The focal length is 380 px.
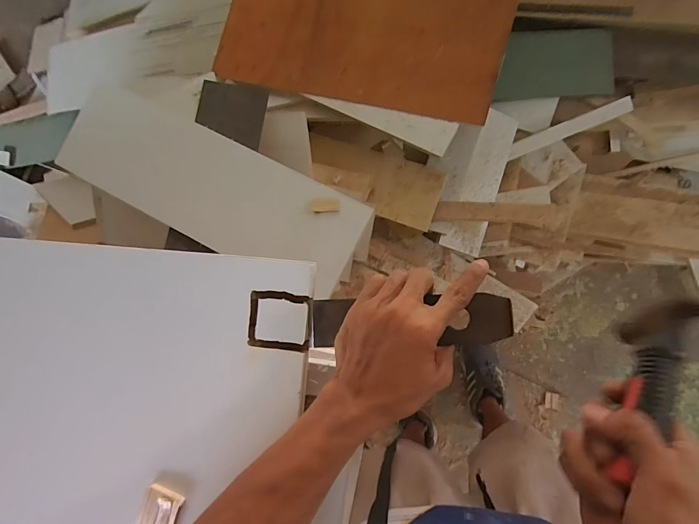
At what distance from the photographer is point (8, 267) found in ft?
2.056

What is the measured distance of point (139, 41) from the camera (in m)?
1.009

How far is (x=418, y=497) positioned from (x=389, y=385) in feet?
1.058

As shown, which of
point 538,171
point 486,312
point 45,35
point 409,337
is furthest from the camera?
point 45,35

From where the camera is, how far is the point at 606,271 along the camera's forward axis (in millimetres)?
1158

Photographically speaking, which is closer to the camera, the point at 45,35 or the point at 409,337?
the point at 409,337

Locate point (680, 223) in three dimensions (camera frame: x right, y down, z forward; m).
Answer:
(0.880, -0.103, 1.009)

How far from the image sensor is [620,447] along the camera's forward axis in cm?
25.3

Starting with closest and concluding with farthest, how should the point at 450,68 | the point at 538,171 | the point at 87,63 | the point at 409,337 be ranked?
the point at 409,337, the point at 450,68, the point at 538,171, the point at 87,63

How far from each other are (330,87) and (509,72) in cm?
46.2

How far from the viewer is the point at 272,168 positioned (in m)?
0.674

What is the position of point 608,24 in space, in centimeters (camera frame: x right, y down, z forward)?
(58.2, -53.4, 85.1)

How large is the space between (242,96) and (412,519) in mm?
704

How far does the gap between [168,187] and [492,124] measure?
71.6 centimetres

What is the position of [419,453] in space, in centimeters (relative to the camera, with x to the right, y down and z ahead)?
(12.2, 33.2, 65.8)

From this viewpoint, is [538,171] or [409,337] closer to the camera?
[409,337]

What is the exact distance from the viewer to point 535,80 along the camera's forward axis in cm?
91.9

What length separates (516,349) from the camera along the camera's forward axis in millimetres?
1177

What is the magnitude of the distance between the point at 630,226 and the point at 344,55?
0.864 meters

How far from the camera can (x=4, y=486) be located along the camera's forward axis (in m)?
0.796

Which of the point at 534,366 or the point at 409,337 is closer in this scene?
the point at 409,337

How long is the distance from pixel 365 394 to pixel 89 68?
50.16 inches

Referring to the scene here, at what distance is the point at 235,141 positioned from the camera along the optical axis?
679mm
